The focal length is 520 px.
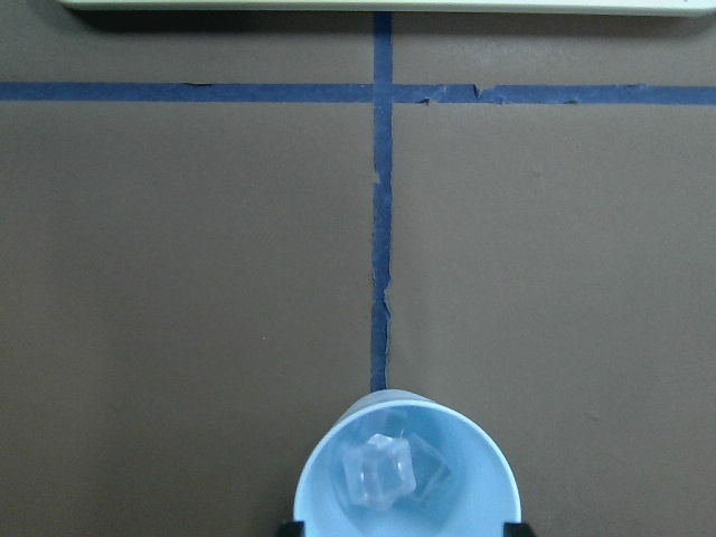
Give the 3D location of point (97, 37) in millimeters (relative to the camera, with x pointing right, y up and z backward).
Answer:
(-137, 120, -270)

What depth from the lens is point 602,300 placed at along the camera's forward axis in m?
0.262

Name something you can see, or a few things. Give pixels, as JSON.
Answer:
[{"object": "clear ice cube", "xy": [384, 469]}]

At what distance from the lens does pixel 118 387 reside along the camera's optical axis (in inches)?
10.26

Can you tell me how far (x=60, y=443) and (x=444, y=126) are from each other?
0.252 meters

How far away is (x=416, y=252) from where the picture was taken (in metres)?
0.263

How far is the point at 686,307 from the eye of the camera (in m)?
0.261

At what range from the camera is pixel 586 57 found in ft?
0.880

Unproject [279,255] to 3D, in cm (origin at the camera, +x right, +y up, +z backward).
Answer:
(-4.1, 0.6, -26.4)

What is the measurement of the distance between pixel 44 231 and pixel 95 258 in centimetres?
3.1

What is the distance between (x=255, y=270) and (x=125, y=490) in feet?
0.418

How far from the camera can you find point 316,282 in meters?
0.263

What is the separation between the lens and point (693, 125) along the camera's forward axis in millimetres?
266

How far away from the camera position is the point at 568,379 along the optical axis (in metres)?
0.259

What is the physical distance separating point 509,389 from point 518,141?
0.415ft
